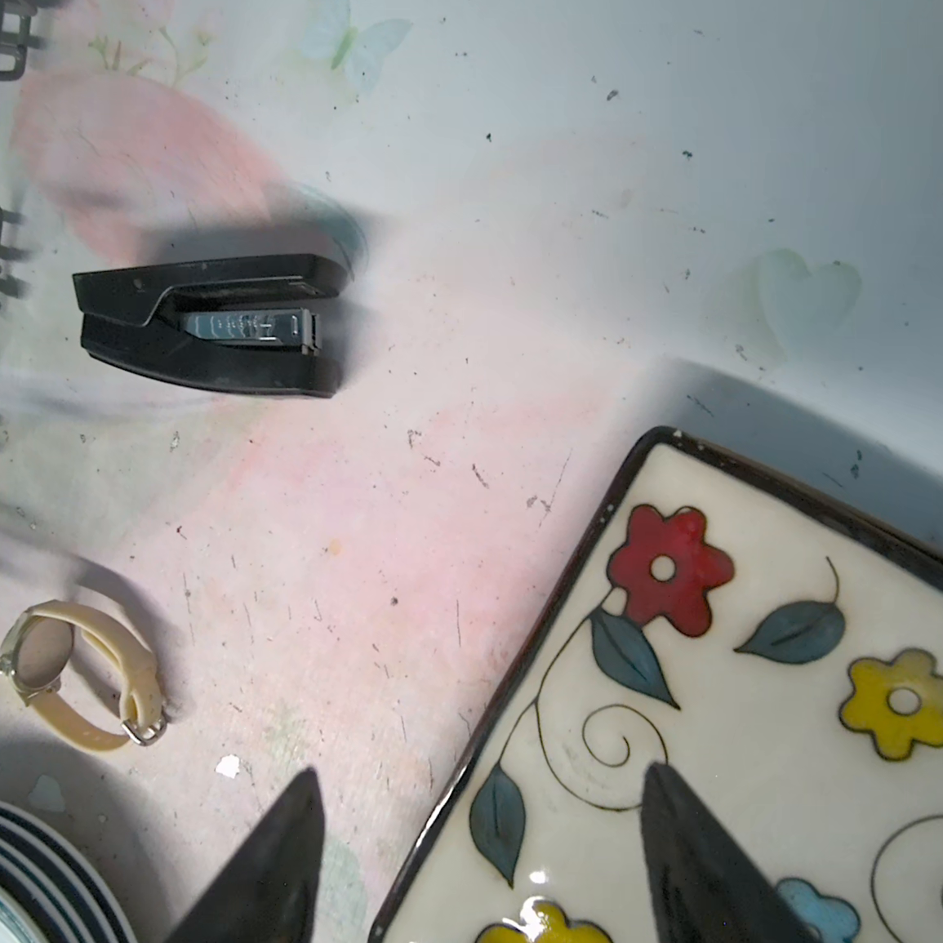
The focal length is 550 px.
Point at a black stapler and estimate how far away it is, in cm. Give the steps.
Pixel: (210, 325)
Edges: (83, 316), (317, 325)
Span in pixels = sqrt((317 - 83)^2 + (325 - 316)^2) = 234 px
Actual span: about 9.4 cm
Distance from the camera = focal length * actual span / span in pixels = 550 * 9.4 / 234 = 22.1 cm
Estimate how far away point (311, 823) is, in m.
0.090
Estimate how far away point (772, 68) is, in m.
0.192
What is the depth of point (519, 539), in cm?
21.5
